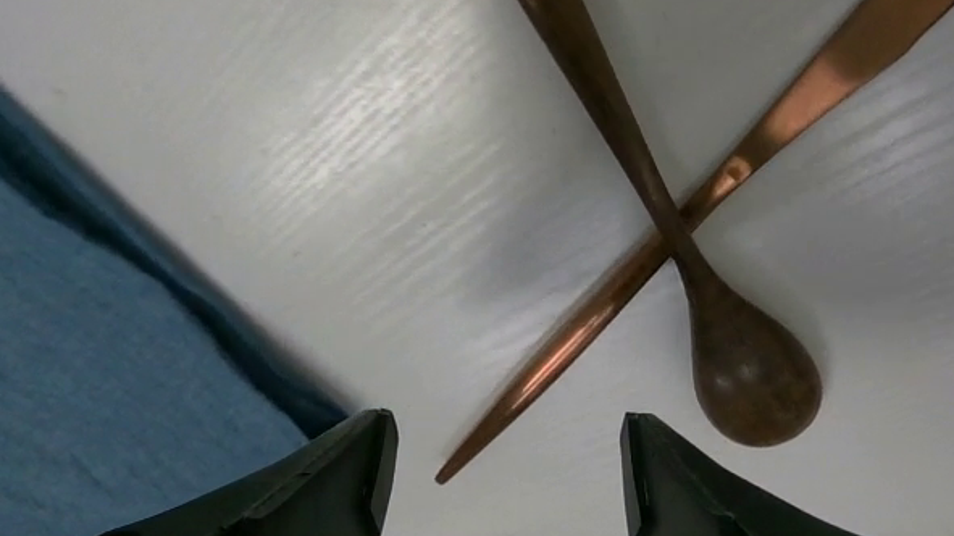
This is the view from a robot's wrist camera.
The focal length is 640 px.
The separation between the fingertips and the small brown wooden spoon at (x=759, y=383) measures 70 mm.
